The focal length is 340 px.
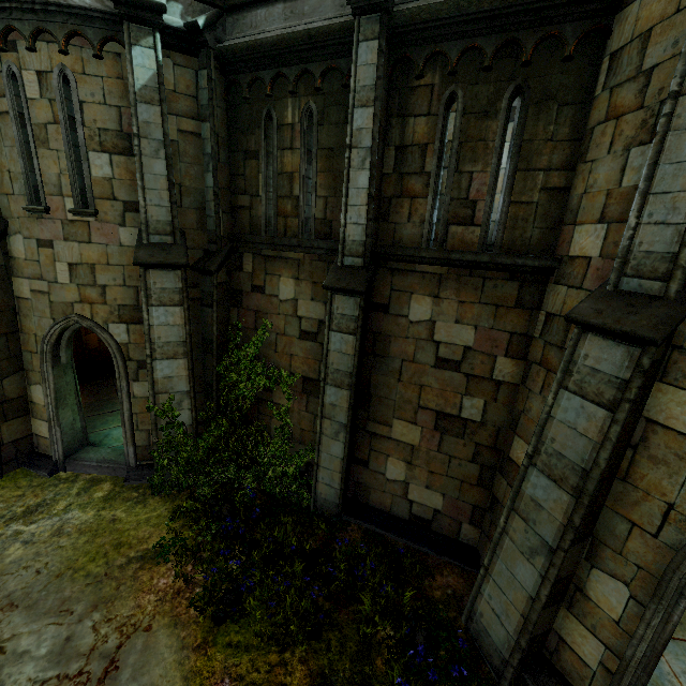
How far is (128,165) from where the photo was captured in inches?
277

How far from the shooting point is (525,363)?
5.97m

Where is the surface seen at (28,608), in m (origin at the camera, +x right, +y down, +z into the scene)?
(-5.07, 4.28, 5.53)

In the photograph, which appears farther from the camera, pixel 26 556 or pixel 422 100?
pixel 26 556

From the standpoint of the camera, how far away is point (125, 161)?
701 centimetres

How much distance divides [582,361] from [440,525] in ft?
15.3

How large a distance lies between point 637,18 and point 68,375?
12.3 meters

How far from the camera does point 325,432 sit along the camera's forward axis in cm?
736

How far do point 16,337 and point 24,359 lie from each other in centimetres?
57

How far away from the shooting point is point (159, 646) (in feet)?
16.8

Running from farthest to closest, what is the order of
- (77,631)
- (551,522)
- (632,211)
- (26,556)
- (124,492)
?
(124,492), (26,556), (77,631), (551,522), (632,211)

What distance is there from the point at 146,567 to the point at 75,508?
274cm

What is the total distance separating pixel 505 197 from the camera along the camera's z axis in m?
5.64

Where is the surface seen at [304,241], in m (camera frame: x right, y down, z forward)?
(-0.80, -2.12, 7.20)

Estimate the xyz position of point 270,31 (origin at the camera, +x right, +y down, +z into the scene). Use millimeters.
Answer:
(-1355, -5833, 6426)

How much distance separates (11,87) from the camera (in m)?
6.55

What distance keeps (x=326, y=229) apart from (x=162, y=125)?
376 cm

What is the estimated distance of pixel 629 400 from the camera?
3.73 meters

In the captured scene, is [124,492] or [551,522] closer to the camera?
[551,522]

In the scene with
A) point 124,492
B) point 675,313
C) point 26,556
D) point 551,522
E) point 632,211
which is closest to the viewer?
point 675,313

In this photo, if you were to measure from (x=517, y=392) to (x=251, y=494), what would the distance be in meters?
5.73

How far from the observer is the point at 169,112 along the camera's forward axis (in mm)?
6980

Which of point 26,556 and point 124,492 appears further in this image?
point 124,492
